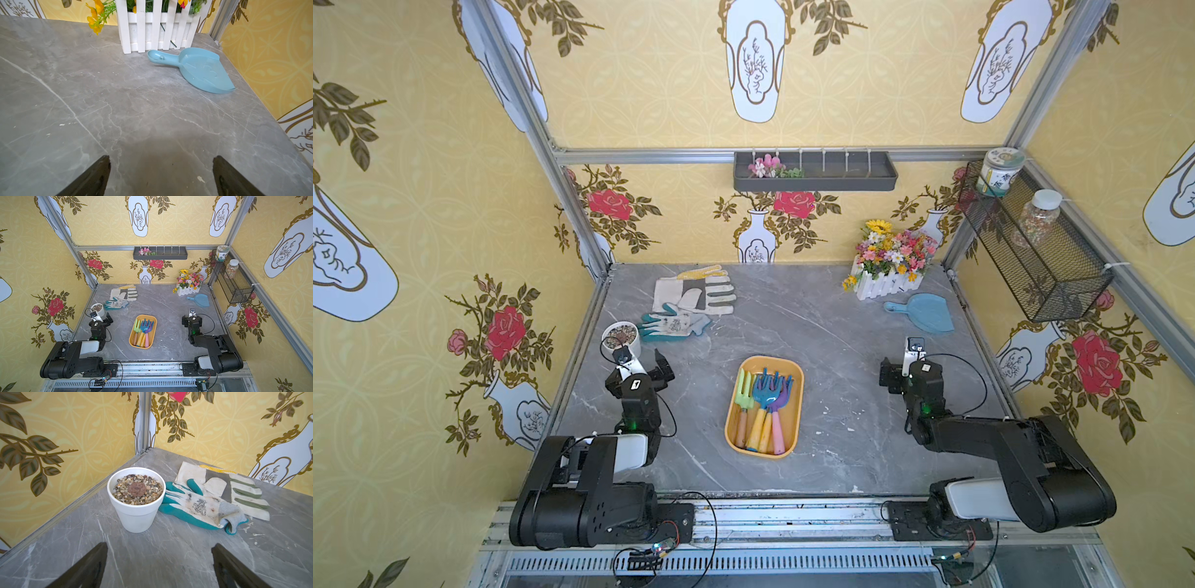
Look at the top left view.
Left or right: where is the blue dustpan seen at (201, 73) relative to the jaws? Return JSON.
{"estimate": "right"}

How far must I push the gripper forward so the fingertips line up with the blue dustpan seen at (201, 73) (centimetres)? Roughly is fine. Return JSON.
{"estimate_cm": 21}

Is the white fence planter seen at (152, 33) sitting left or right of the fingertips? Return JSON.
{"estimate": "left"}

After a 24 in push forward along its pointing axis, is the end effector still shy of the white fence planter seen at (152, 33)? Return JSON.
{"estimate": false}

